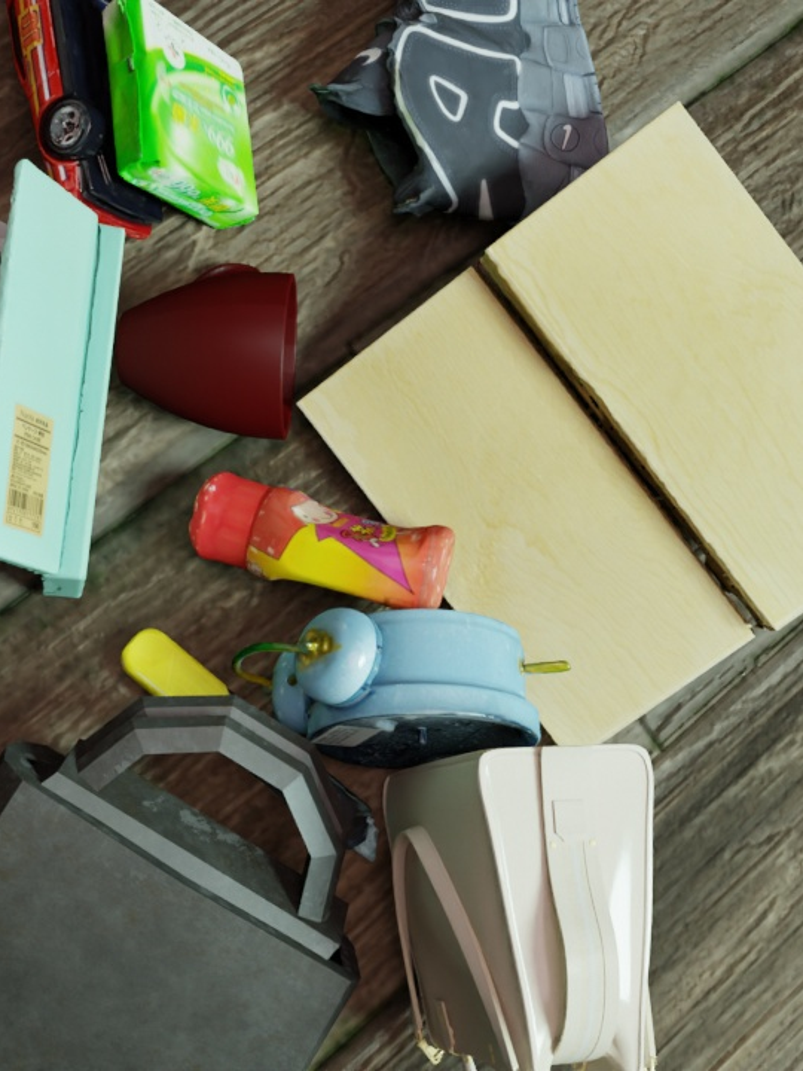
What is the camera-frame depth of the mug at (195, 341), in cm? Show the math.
Edges: (113, 352), (295, 352)
True span across the line of sight: about 9.7 cm
Span in the image = 295 - 113 = 182 px
Focal length: about 1360 px
Depth = focal length * true span / span in the image = 1360 * 9.7 / 182 = 72.5 cm
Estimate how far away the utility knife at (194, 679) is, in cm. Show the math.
Edges: (128, 642), (377, 842)
True span across the line of sight: about 16.8 cm
Span in the image = sqrt((377 - 128)^2 + (842 - 642)^2) = 319 px
Depth = focal length * true span / span in the image = 1360 * 16.8 / 319 = 71.6 cm
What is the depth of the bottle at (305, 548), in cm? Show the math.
Edges: (193, 511), (448, 575)
True span across the line of sight: about 13.6 cm
Span in the image = sqrt((448 - 193)^2 + (575 - 511)^2) = 263 px
Depth = focal length * true span / span in the image = 1360 * 13.6 / 263 = 70.3 cm
